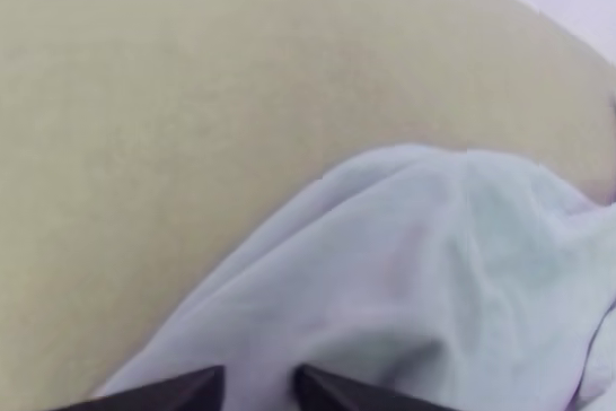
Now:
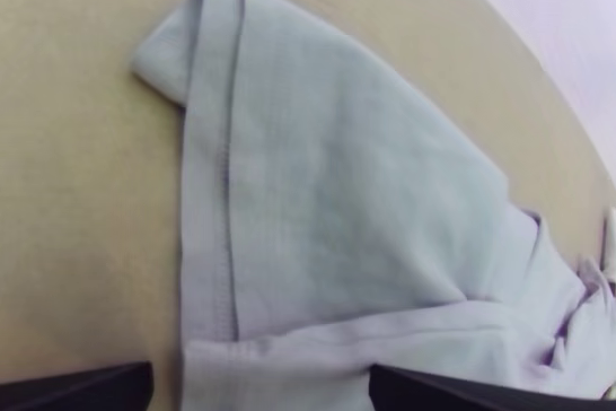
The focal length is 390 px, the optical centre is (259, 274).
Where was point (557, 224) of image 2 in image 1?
[541, 139]
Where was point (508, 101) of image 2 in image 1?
[407, 27]
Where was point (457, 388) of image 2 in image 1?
on the gripper
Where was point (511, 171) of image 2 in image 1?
[434, 106]
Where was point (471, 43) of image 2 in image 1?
out of view
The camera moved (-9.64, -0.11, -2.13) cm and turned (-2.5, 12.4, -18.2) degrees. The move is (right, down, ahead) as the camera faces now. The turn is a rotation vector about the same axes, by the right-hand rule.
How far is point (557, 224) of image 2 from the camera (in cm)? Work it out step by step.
In image 1: (541, 139)
Lens distortion: too large to triangulate
Estimated depth ≈ 28.4 cm
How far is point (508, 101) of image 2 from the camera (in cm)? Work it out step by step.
In image 1: (407, 27)
Lens distortion: too large to triangulate
Estimated depth ≈ 23.5 cm
